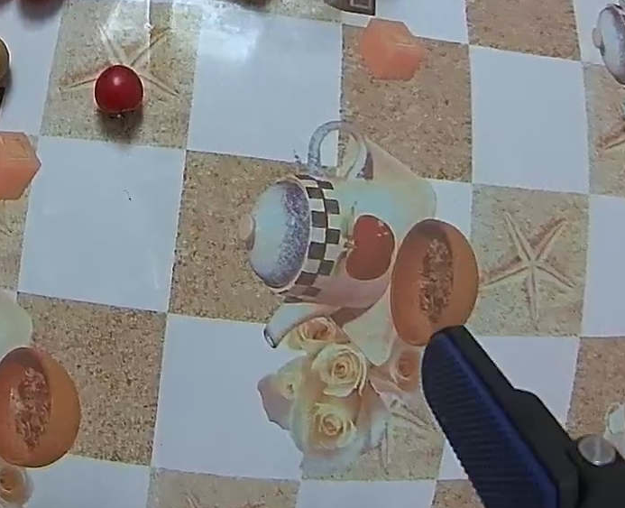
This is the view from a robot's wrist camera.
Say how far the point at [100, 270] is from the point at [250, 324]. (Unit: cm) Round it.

6cm

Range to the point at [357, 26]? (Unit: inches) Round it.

9in

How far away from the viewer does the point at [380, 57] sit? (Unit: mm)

235mm

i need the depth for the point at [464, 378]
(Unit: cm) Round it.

10cm

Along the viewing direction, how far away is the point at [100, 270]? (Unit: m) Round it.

0.21m

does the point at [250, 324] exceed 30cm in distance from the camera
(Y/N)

N

